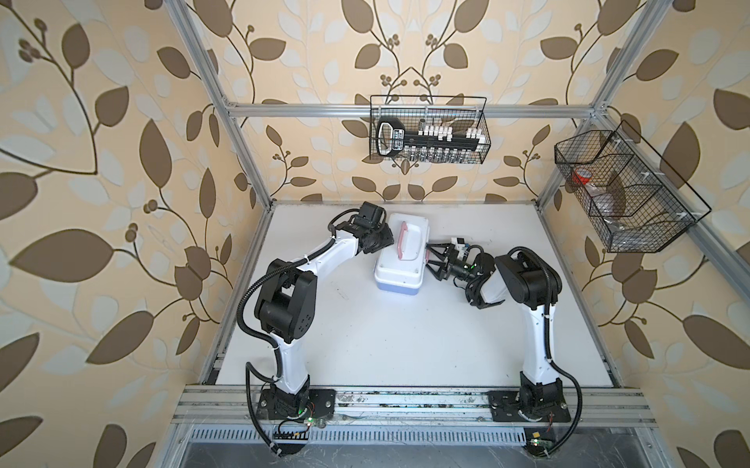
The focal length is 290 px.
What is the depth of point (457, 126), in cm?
96.8
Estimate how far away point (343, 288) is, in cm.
98.0
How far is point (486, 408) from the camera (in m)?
0.761
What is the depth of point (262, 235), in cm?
115.7
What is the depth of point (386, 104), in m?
0.935
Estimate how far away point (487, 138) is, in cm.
84.6
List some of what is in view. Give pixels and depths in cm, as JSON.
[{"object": "aluminium base rail", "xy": [195, 406], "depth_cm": 76.5}, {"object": "aluminium frame bar", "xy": [361, 112], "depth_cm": 91.4}, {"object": "black socket set holder", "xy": [427, 143], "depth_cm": 85.1}]
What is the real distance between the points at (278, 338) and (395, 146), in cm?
61.1
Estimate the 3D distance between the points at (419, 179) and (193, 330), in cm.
91.9
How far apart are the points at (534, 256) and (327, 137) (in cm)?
76.4
